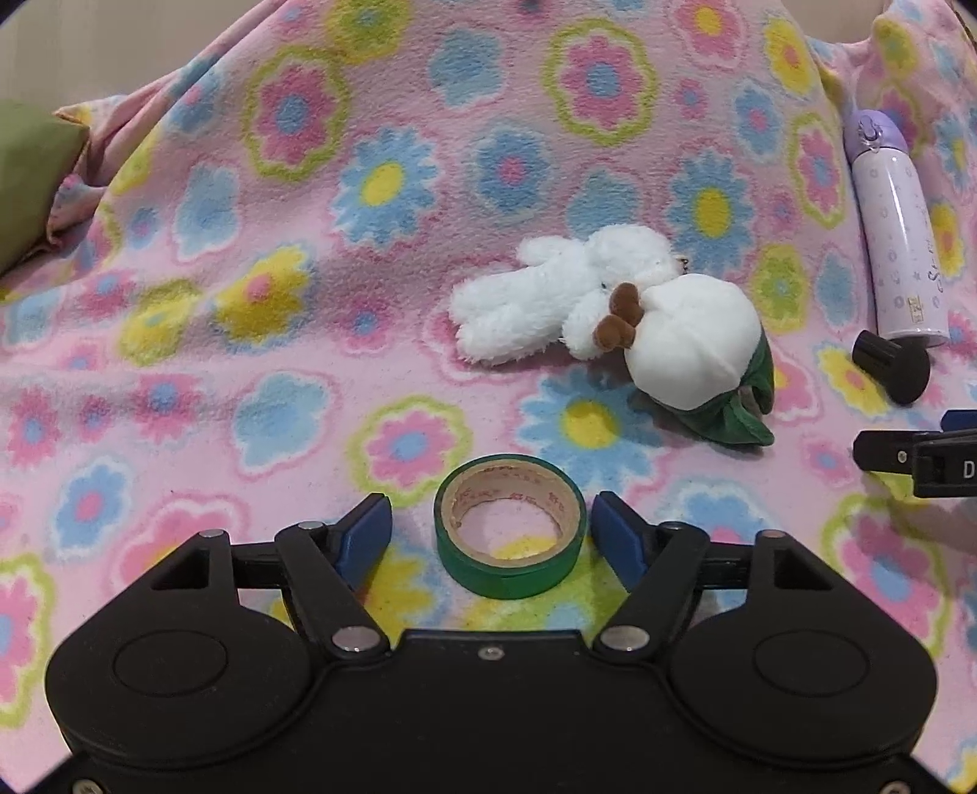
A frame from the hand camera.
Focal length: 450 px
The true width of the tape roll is 4.5cm.
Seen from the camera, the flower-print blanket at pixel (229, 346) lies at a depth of 20.4cm.
